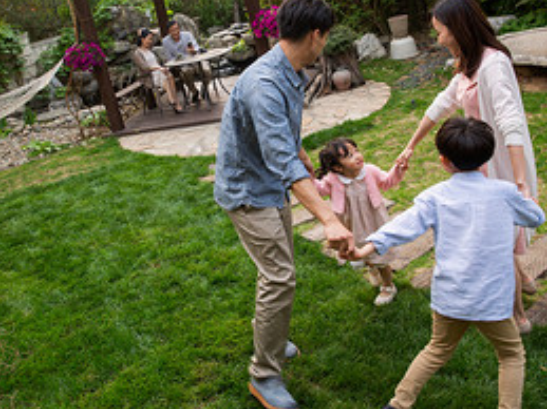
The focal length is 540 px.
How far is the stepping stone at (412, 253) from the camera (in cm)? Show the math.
Opposite edges: (390, 265), (433, 236)
Actual size ≈ 29.3 cm
Size in pixels = √((433 - 390)² + (265 - 236)²) = 52 px
Depth = focal length × actual size / size in pixels = 540 × 29.3 / 52 = 304.3 cm
